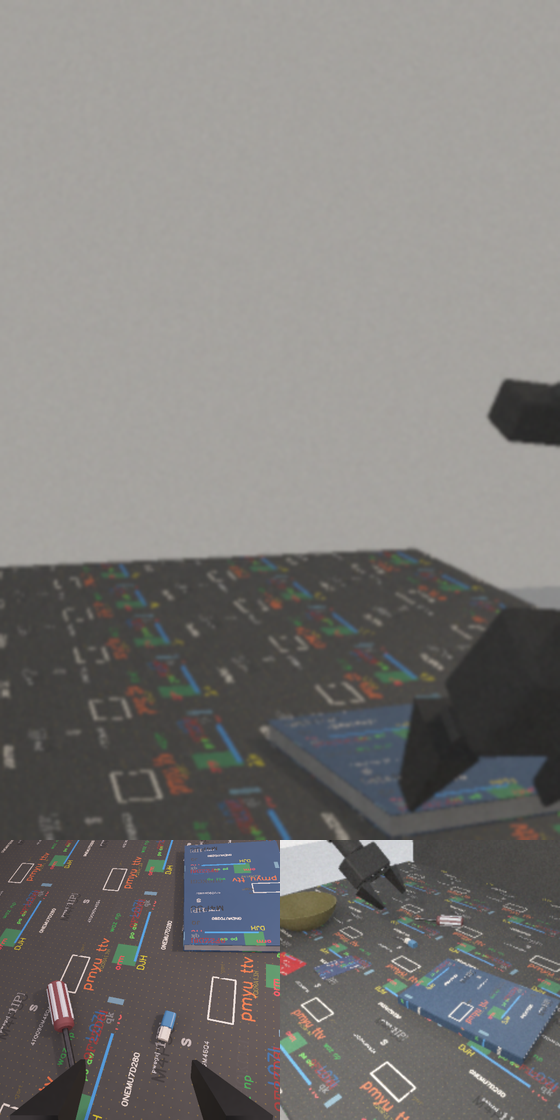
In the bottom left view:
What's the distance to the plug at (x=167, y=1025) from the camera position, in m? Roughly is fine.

0.26

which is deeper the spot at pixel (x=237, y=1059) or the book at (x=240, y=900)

book at (x=240, y=900)

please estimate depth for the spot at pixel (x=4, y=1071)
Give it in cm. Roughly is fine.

27

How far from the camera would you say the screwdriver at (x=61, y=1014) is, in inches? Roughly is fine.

11

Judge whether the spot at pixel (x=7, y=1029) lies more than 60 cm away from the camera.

No.

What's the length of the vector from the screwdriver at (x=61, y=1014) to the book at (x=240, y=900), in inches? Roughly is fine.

12

